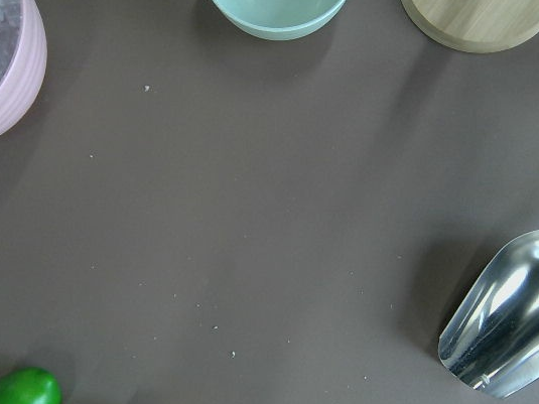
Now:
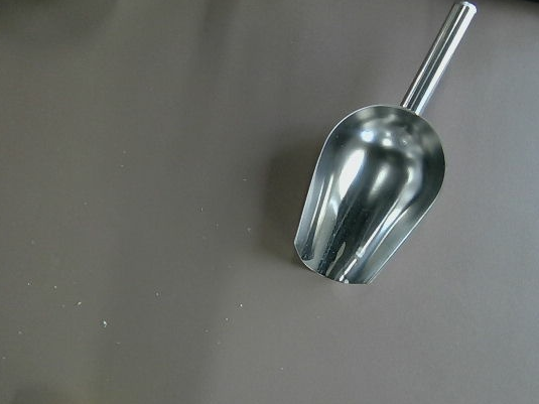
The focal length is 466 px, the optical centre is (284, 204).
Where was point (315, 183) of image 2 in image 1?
[476, 286]
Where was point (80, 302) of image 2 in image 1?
[216, 327]
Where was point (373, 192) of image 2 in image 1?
[530, 311]
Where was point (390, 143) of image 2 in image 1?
out of view
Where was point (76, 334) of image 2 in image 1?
[204, 356]
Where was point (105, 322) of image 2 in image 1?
[233, 353]
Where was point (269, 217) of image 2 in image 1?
[414, 300]
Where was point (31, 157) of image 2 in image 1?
[209, 180]
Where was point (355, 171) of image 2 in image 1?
[517, 284]
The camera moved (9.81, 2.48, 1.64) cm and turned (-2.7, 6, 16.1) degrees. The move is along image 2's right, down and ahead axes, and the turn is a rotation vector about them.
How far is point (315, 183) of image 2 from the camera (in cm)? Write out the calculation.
In image 1: (476, 286)
Lens distortion: small
Without the rotation = (476, 286) rotated by (2.7, -6, -16.1) degrees = (432, 214)
Parallax in x = 432 - 315 = 117 px
Pixels from centre = 432 - 284 = 148 px
Depth = (focal length × move right - pixels from centre × move ahead) / parallax = (466 × 9.81 - 148 × 1.64) / 117 = (4571.46 - 242.72) / 117 = 4328.74 / 117 = 37.0 cm
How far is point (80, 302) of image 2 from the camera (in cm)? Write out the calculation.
In image 1: (216, 327)
Lens distortion: small
Without the rotation = (216, 327) rotated by (2.7, -6, -16.1) degrees = (201, 327)
Parallax in x = 201 - 80 = 121 px
Pixels from centre = 201 - 284 = -83 px
Depth = (focal length × move right - pixels from centre × move ahead) / parallax = (466 × 9.81 - (-83) × 1.64) / 121 = (4571.46 - (-136.12)) / 121 = 4707.58 / 121 = 38.9 cm
